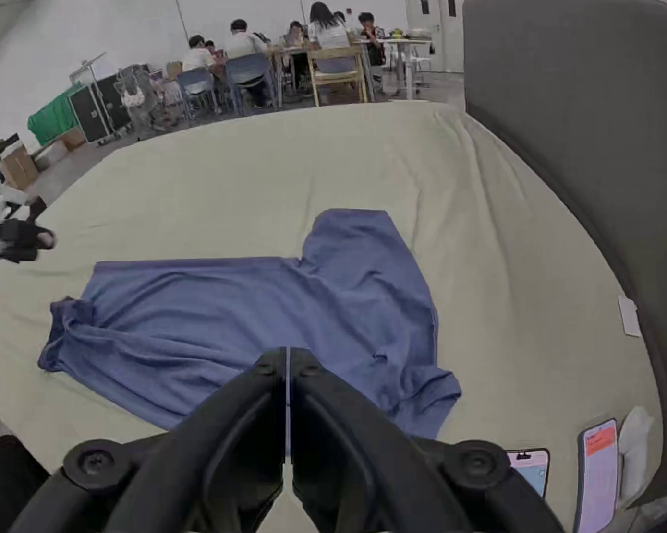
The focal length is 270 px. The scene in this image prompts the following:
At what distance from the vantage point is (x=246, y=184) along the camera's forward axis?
0.66 meters

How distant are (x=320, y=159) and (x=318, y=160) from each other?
0.041 feet

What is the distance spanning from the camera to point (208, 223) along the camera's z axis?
1.835 feet

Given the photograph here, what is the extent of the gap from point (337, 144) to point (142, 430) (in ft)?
2.77

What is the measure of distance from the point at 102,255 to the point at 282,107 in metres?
3.37

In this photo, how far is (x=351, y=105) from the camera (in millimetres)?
1132

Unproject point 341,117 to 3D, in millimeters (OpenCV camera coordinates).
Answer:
(49, -592, 993)

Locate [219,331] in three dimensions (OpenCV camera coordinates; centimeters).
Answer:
(-16.4, 9.9, 37.3)

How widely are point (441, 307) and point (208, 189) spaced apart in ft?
2.09

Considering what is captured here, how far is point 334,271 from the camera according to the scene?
1.405 feet

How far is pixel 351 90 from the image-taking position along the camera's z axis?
10.398 ft

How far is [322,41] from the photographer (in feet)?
6.86

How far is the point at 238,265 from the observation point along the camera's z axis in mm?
464

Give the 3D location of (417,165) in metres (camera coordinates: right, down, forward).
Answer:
(0.224, -0.255, 0.662)

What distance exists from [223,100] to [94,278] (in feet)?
12.77

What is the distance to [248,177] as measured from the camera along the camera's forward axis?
0.69 metres

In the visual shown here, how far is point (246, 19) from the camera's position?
12.374 feet

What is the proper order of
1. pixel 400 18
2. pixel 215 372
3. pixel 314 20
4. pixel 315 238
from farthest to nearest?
pixel 400 18
pixel 314 20
pixel 315 238
pixel 215 372

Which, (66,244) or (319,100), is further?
(319,100)

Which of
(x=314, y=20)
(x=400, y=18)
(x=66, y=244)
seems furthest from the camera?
(x=400, y=18)

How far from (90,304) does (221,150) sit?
2.348 ft

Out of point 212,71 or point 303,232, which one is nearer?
point 303,232

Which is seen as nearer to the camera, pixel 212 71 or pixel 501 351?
pixel 501 351
